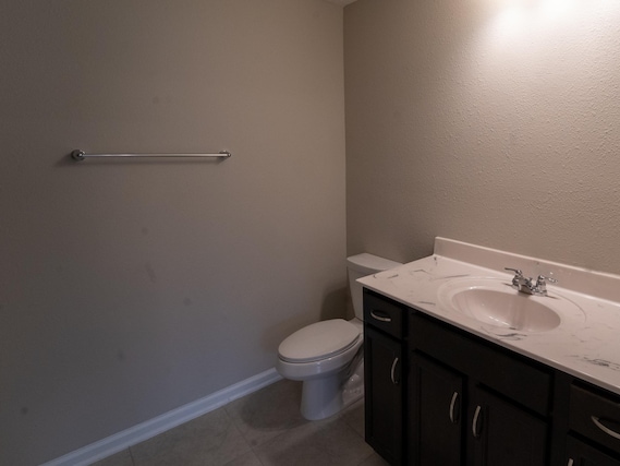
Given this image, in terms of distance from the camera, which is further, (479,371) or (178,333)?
(178,333)

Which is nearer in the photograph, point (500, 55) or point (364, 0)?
point (500, 55)

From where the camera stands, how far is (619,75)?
1151mm

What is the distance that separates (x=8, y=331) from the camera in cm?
150

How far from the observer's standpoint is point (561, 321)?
1.14m

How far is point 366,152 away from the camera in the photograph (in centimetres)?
218

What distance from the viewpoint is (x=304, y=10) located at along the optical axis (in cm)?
205

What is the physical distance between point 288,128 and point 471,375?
5.19 feet

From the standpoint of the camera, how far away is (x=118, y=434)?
1792mm

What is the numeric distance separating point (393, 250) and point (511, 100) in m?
0.98

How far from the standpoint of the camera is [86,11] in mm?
1489

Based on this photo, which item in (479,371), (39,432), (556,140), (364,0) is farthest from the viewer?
(364,0)

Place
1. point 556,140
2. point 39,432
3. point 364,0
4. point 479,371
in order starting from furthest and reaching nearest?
1. point 364,0
2. point 39,432
3. point 556,140
4. point 479,371

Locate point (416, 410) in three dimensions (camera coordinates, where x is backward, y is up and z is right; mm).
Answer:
(-1342, -674, 406)

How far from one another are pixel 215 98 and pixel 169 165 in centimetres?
41

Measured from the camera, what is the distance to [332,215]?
7.82 ft

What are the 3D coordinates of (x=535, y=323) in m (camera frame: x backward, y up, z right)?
(-1.29, -0.33, 0.83)

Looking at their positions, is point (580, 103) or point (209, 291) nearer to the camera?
point (580, 103)

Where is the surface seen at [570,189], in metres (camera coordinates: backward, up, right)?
(-1.31, 0.16, 0.98)

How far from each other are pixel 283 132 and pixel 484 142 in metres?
1.08

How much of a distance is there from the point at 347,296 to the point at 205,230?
1146 millimetres

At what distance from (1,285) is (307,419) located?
1.53 meters

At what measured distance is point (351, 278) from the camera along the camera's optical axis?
218cm
